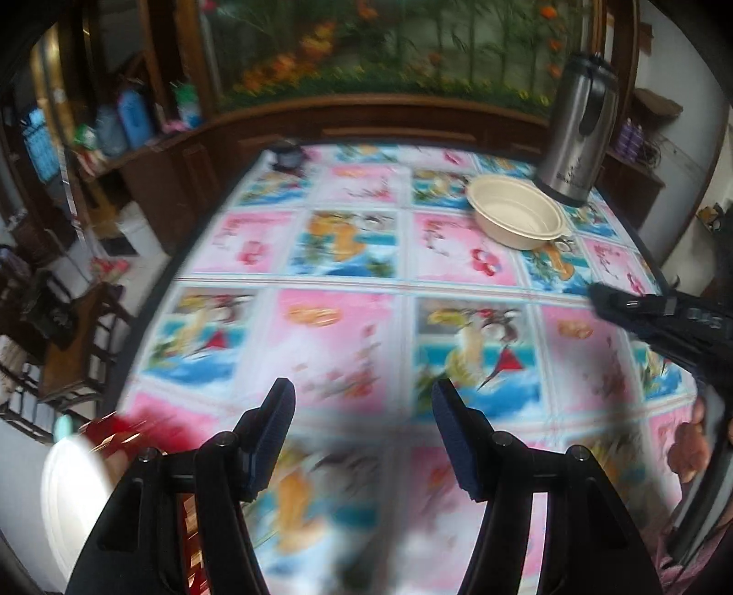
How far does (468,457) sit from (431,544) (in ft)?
0.501

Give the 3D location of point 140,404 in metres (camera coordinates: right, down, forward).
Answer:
(-0.237, 0.100, 0.218)

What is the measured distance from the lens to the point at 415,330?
263 mm

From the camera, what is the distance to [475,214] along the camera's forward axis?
0.332 metres

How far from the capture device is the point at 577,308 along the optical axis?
0.881ft

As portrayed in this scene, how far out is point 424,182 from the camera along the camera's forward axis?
0.425 meters

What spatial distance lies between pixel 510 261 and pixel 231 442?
1.128ft

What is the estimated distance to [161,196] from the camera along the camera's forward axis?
1126 millimetres

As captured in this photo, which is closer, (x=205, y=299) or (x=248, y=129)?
(x=205, y=299)

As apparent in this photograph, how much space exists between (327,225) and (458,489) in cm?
33.4

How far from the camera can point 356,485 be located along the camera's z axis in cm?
18.4

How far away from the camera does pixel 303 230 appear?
0.357 meters

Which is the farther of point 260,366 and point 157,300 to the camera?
point 157,300

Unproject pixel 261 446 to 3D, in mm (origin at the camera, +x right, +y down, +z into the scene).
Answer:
(-31, 42, 75)

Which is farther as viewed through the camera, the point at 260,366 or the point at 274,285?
the point at 274,285

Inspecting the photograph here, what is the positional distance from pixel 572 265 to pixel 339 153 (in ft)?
1.522

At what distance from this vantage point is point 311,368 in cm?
24.4

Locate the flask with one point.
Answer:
[580, 128]
